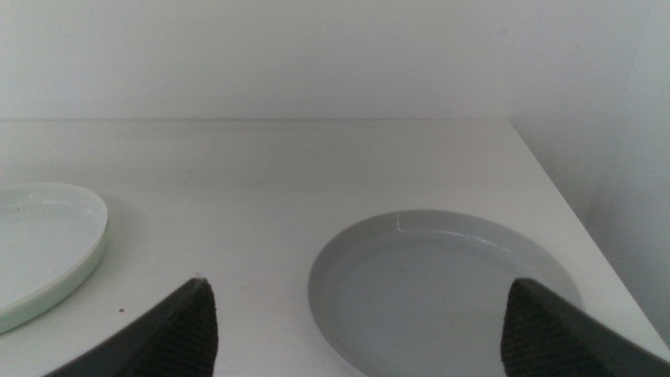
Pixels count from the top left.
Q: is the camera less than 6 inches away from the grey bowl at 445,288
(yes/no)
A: No.
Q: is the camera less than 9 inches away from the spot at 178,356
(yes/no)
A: Yes.
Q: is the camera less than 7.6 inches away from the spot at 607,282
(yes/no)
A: No.
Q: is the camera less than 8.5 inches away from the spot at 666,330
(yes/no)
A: No.
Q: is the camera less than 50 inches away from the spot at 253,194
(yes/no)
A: Yes.
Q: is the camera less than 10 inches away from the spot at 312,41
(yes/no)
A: No.
